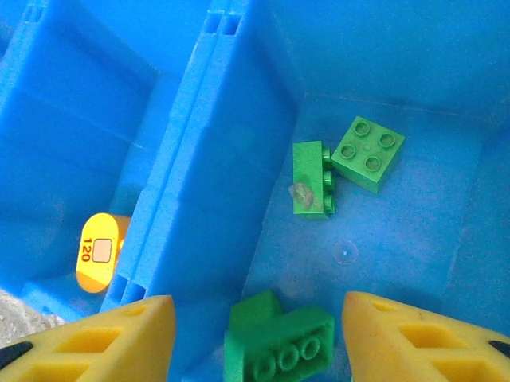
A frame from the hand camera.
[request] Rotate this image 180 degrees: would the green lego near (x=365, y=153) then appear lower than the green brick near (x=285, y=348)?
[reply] yes
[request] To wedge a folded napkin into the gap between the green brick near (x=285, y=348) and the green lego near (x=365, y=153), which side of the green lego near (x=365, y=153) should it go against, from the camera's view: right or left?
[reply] left
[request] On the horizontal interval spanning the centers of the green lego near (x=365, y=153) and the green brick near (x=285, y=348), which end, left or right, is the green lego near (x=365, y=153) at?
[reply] right
